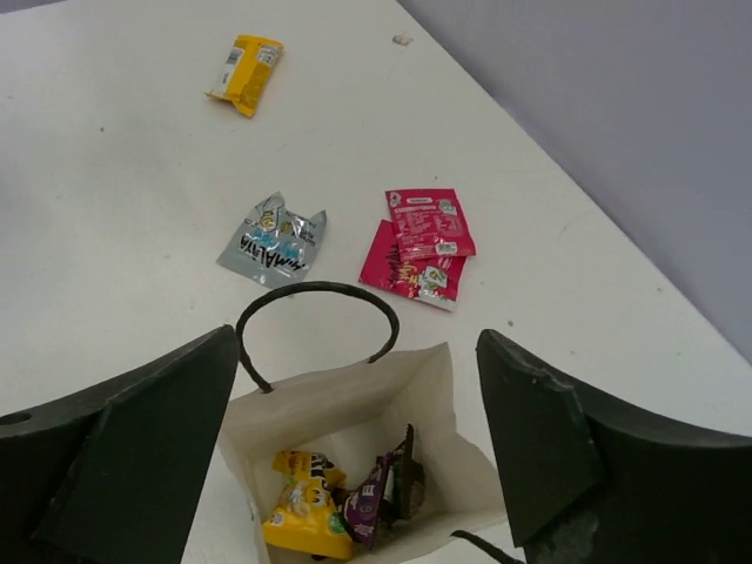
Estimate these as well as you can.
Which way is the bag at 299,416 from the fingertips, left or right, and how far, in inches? left by 1.8
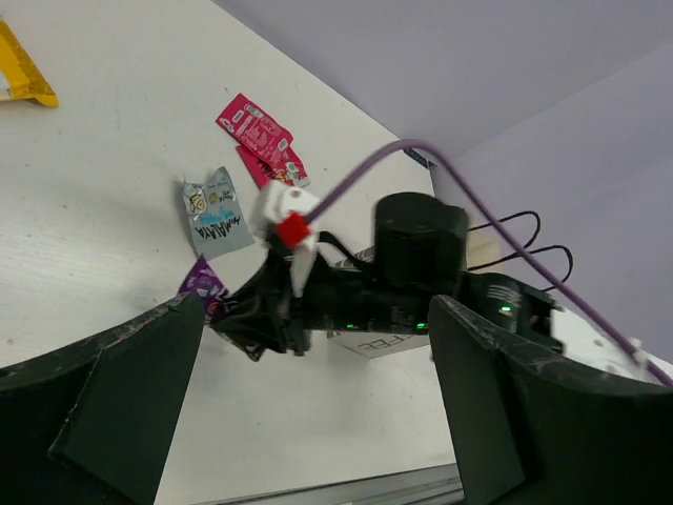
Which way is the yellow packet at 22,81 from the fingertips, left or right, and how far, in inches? left by 11.2
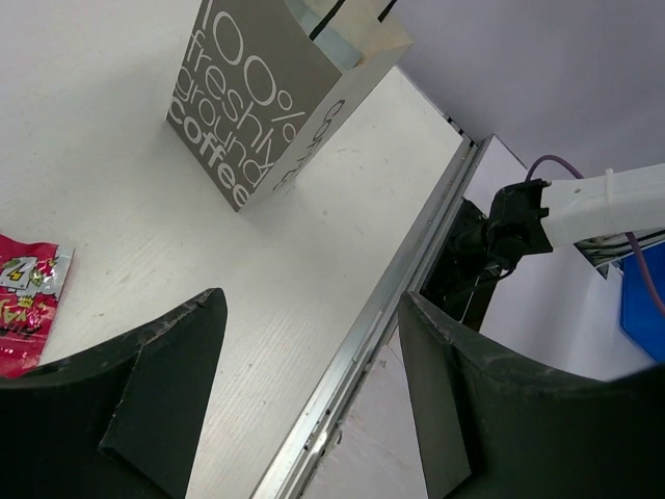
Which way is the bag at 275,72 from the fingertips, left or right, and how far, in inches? left by 1.3
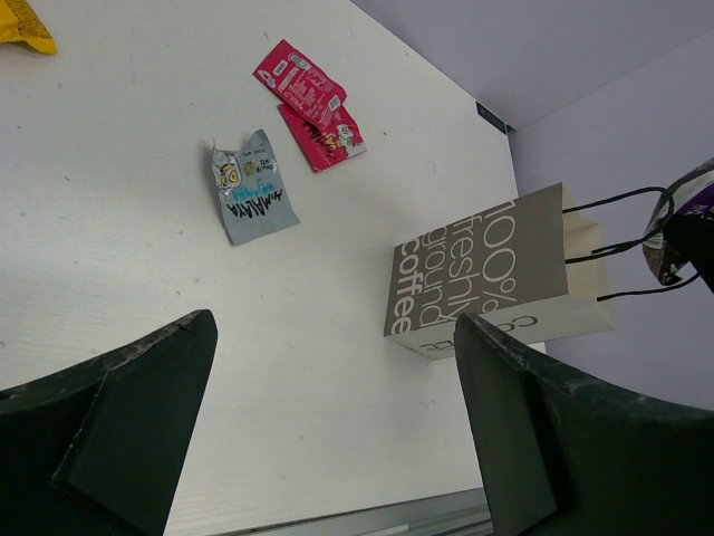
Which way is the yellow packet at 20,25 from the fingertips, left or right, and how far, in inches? left by 9.7
